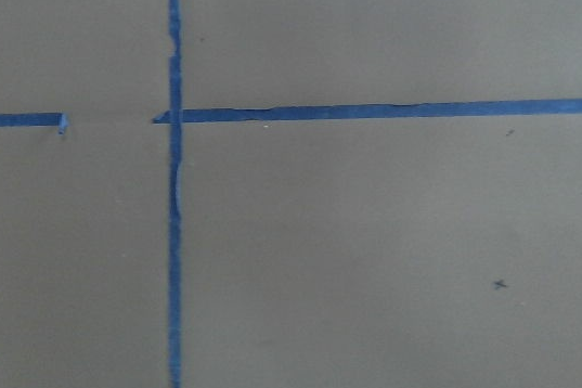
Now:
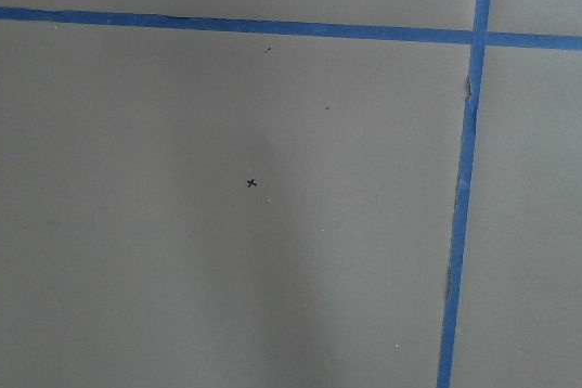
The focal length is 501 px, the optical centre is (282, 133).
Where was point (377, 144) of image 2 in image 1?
out of view
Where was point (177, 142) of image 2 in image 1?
[410, 243]
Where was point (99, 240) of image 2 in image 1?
[324, 361]
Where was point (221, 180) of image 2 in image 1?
[466, 284]
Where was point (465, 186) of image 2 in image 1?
out of view
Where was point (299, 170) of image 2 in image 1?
[558, 267]
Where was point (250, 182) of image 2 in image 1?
[499, 284]
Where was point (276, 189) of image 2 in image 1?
[533, 290]
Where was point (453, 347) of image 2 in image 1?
out of view
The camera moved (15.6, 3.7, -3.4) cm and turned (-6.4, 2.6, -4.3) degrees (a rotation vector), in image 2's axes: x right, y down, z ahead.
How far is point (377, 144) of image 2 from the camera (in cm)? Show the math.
Same point in image 1: out of view, so can't triangulate
Depth by eye ≈ 39.3 cm
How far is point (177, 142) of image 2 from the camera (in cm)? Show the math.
Same point in image 1: (410, 243)
Lens distortion: small
Corrected for the turn = (410, 243) rotated by (6.4, -2.6, 4.3) degrees = (378, 193)
Shift in x = 378 - 177 = 201 px
Pixels from centre = 378 - 282 = 96 px
Depth = (focal length * move right - pixels from centre * move ahead) / shift = (501 * 15.6 - 96 * (-3.4)) / 201 = (7815.6 - (-326.4)) / 201 = 8142 / 201 = 40.5 cm
